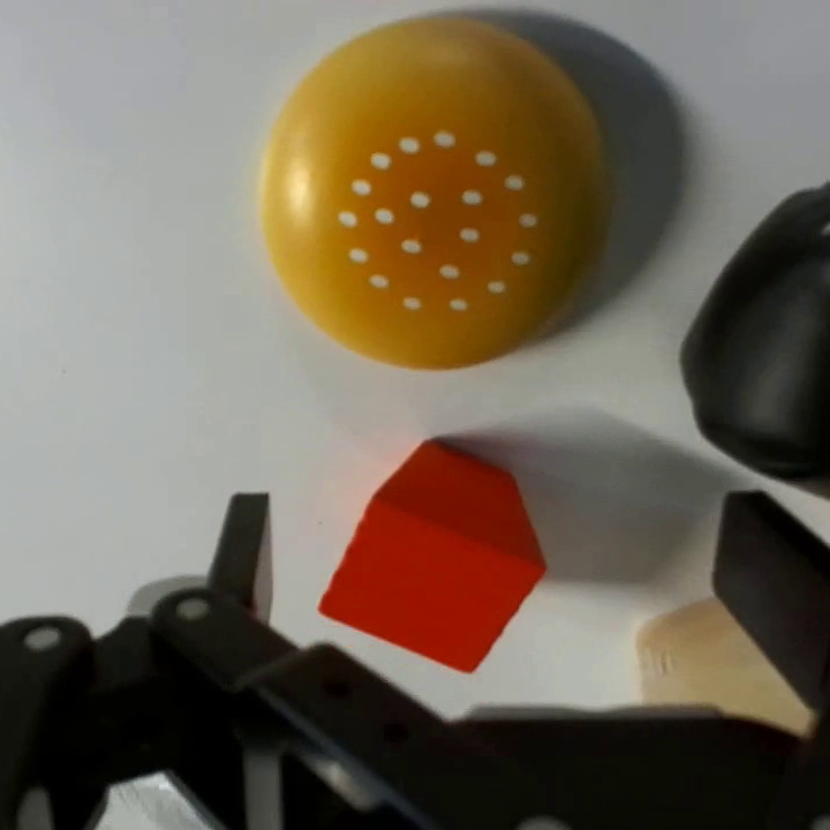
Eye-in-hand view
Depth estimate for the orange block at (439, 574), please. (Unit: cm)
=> Looks like 18 cm.
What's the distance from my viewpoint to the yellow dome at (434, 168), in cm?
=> I'd estimate 15 cm.
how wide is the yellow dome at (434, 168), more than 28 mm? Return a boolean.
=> true
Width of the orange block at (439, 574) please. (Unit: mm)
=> It's about 38 mm across.
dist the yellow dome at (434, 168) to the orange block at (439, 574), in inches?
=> They're about 3 in apart.
